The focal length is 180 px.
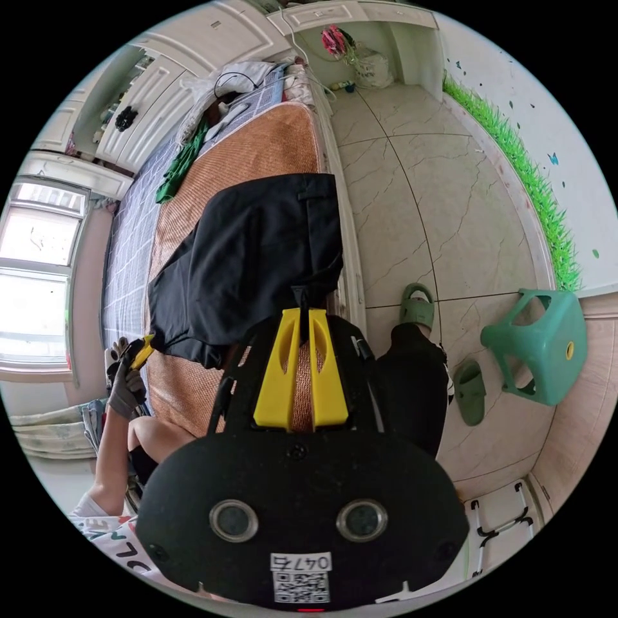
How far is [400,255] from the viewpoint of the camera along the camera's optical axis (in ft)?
3.167

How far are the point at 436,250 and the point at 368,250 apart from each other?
42.9 centimetres

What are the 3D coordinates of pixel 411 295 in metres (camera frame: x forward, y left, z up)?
(0.907, -0.558, 0.117)

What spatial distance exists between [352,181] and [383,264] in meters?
0.673

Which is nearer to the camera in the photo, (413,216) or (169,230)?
(169,230)

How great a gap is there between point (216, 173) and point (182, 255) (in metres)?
0.367

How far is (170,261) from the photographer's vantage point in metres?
0.611

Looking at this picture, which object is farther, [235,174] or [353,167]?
[353,167]

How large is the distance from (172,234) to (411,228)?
1.311 m

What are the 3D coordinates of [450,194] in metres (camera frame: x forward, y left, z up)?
(0.814, -0.933, 0.816)

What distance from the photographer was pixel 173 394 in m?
0.533

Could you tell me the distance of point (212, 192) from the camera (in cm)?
53.5

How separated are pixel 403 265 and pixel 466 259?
0.418 m

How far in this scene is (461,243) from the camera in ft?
2.682

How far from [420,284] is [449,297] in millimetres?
208

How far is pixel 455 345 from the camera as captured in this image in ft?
2.820

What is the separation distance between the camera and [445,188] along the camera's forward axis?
82.4 centimetres

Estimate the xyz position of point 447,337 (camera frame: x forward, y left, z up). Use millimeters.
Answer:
(878, -804, -126)

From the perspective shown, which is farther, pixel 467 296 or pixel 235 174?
pixel 467 296

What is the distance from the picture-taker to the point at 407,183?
0.923m

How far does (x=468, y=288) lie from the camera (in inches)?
32.26
